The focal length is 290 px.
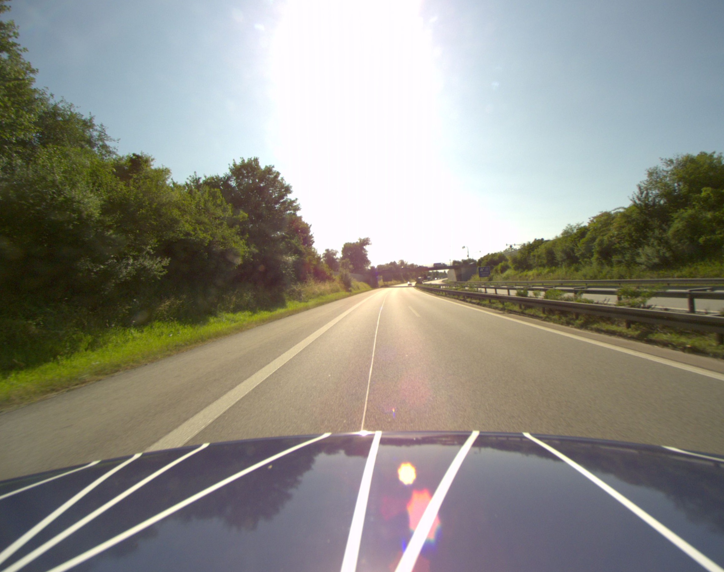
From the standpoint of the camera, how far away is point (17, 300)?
9.55m

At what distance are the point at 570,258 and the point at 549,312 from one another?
112ft

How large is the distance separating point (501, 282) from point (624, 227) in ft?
68.5

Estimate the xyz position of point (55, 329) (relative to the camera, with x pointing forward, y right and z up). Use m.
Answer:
(8.71, -8.64, -1.24)

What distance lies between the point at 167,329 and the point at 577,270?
4109 centimetres

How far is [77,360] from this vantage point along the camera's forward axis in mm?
7890

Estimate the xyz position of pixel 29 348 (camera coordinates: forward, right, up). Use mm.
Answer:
(7681, -8239, -1555)

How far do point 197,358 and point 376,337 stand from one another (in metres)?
4.69

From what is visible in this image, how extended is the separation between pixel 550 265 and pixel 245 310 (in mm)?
41966

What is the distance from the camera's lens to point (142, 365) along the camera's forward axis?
6.65m

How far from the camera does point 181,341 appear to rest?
9389mm

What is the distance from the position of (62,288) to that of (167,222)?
13.1 feet

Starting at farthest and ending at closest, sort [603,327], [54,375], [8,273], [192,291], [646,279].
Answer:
[646,279]
[192,291]
[8,273]
[603,327]
[54,375]

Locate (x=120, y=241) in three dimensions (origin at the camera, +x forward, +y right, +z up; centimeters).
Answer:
(964, -761, 141)

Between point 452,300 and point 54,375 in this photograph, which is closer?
point 54,375

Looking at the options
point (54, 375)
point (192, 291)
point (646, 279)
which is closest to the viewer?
point (54, 375)

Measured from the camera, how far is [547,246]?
1641 inches

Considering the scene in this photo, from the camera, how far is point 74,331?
915 centimetres

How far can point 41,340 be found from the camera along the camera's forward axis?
7965 millimetres

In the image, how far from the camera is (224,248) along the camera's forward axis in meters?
17.3

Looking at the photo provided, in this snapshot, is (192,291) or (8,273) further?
(192,291)

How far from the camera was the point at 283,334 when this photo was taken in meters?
10.1

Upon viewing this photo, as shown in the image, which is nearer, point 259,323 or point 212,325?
point 259,323
